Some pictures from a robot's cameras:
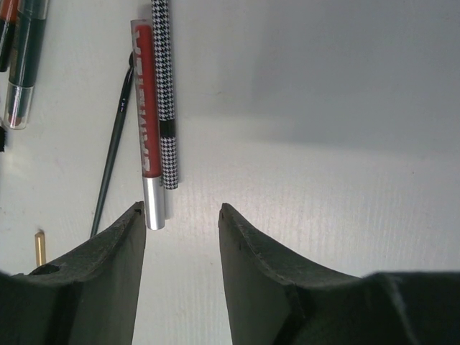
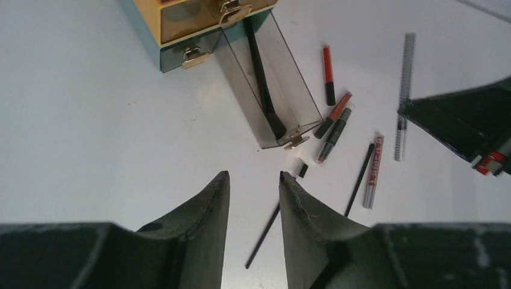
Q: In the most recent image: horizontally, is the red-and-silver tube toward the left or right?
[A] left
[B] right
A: B
